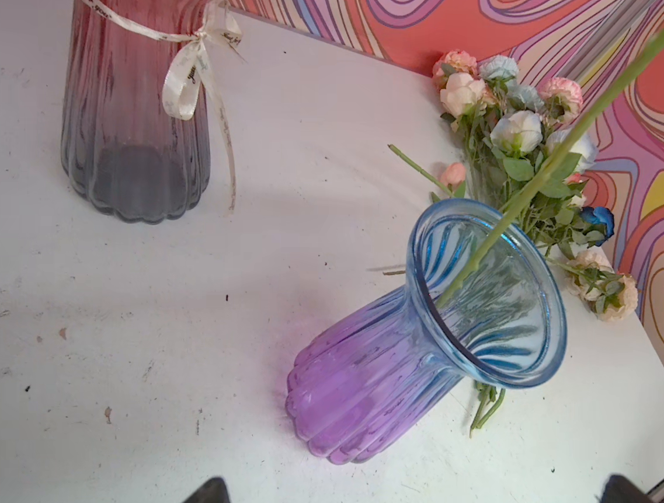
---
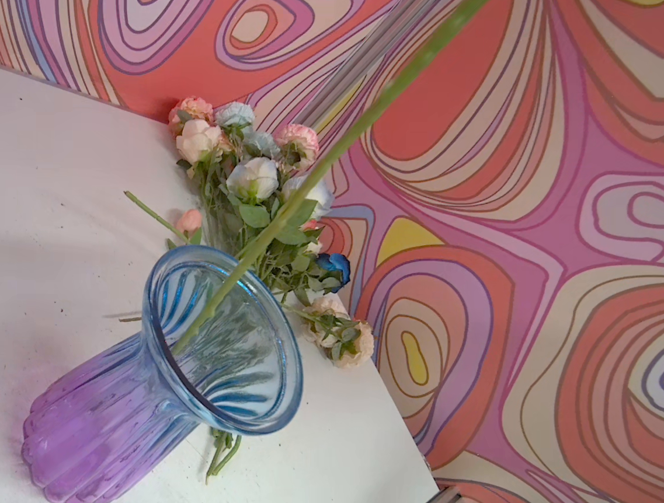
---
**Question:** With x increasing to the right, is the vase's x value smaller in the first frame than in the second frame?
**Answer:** no

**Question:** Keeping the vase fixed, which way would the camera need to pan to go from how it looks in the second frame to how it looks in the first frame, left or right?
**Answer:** left

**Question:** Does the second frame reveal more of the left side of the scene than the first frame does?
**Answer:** no

